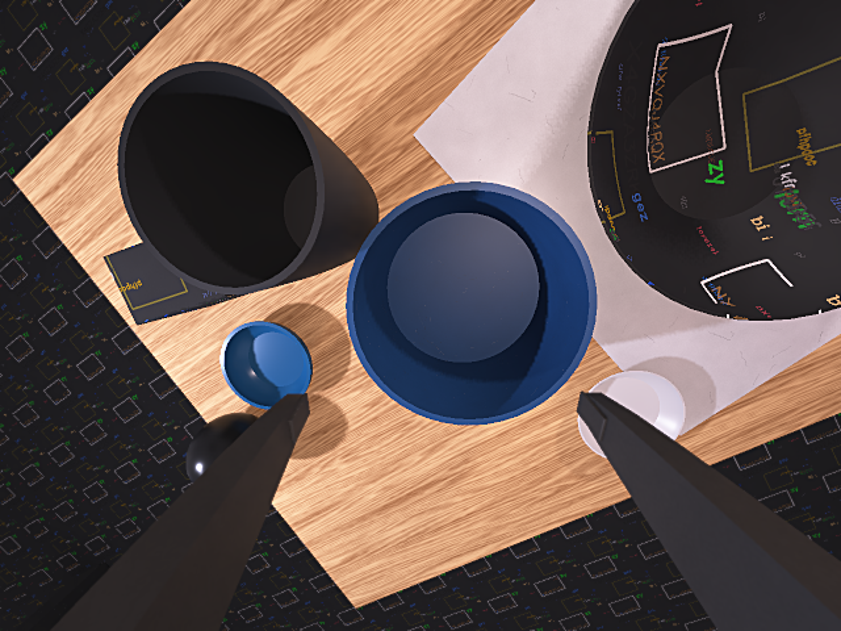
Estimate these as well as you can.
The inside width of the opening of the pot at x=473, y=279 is 14.2cm.
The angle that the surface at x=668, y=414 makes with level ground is 49 degrees.
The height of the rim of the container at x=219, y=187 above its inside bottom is 13.3cm.
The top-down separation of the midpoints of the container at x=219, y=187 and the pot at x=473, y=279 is 13.4cm.
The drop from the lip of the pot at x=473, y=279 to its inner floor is 9.2cm.
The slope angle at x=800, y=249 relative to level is 39 degrees.
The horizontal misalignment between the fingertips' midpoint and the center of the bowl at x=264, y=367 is 17.8cm.
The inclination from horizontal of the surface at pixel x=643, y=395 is 0 degrees.
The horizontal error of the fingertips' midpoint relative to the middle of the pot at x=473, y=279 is 1.5cm.
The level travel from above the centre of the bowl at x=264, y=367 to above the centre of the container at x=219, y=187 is 15.0cm.
